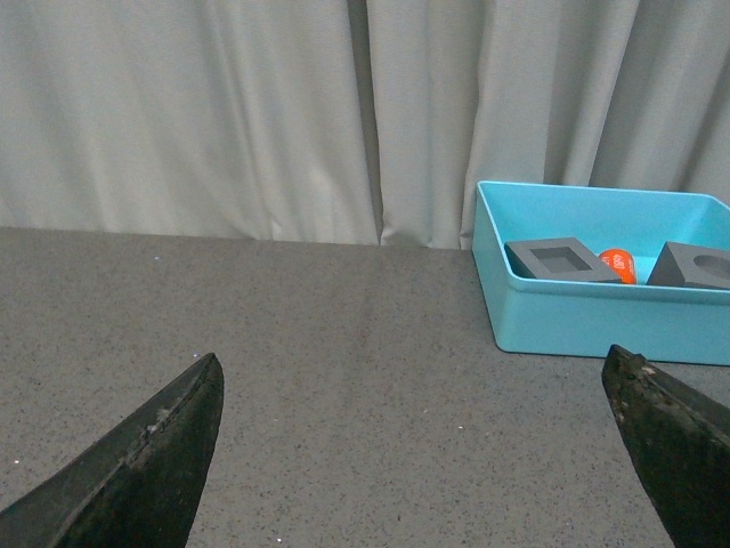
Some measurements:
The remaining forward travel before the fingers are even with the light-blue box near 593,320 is 29.3 cm.
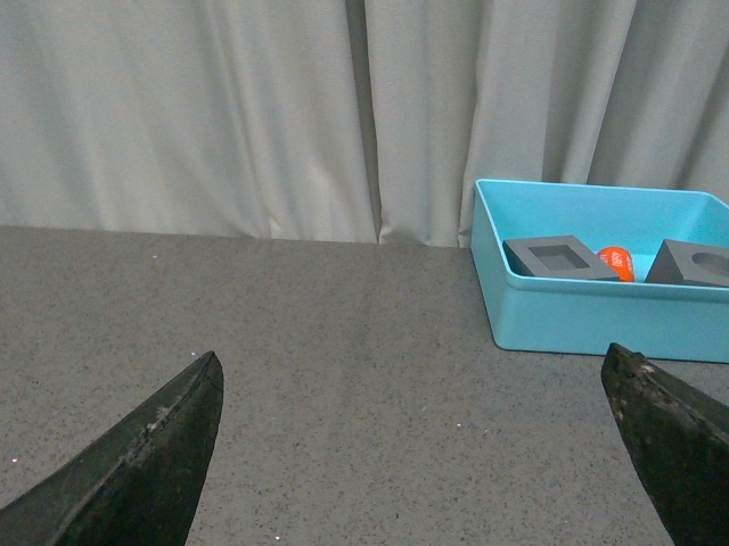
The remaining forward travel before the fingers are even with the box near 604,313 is 29.1 cm.
